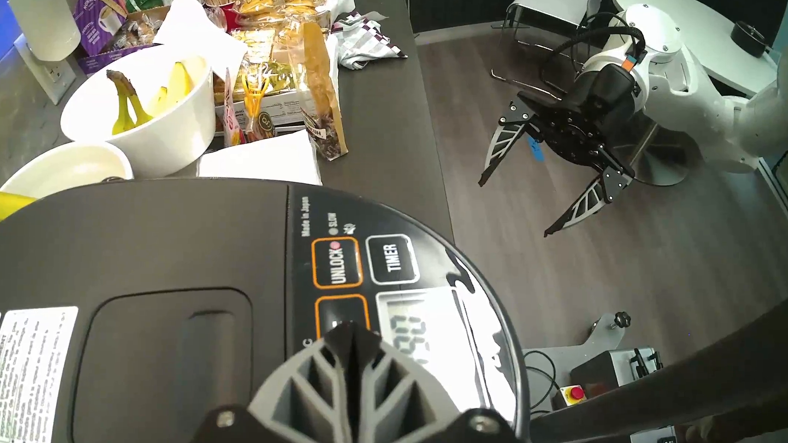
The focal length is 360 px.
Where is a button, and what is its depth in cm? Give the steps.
Position in the image: (392, 258)
Edge pixels: (369, 263), (415, 255)
Span in pixels = sqrt((415 - 369)^2 + (263 - 255)^2) = 47 px
Real span: about 1.8 cm
Distance from the camera = focal length * real span / span in pixels = 360 * 1.8 / 47 = 13.8 cm
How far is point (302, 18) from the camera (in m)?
0.69
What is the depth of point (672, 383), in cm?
48.2
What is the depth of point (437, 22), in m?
2.31
